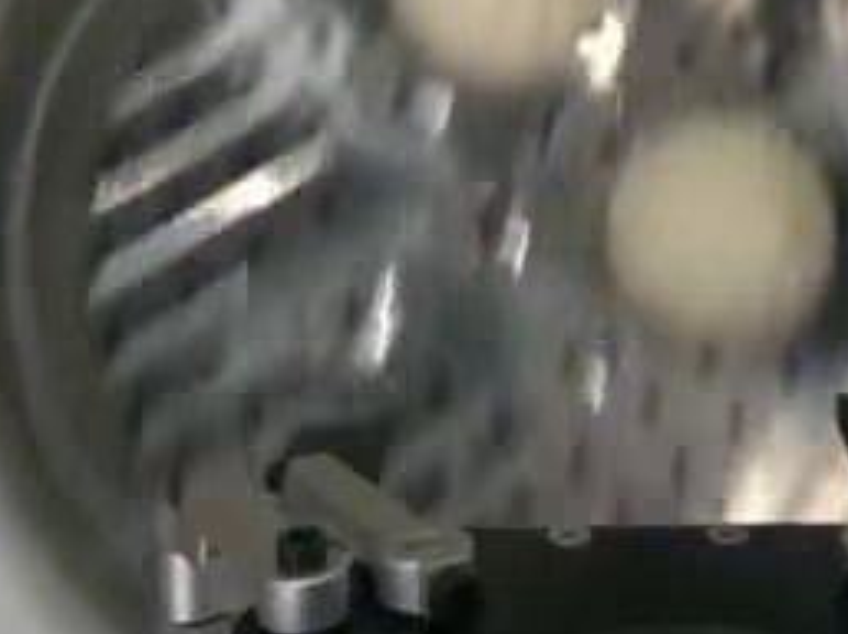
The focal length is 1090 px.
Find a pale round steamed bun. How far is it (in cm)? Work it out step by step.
Position in the image: (720, 212)
Opposite edges: (608, 227), (833, 227)
Span in the image = 833 - 608 = 225 px
Real span ≈ 7.1 cm
Distance = focal length × real span / span in the image = 1090 × 7.1 / 225 = 34.4 cm
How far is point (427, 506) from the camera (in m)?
0.341
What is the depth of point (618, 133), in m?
0.373
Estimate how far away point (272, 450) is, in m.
0.333
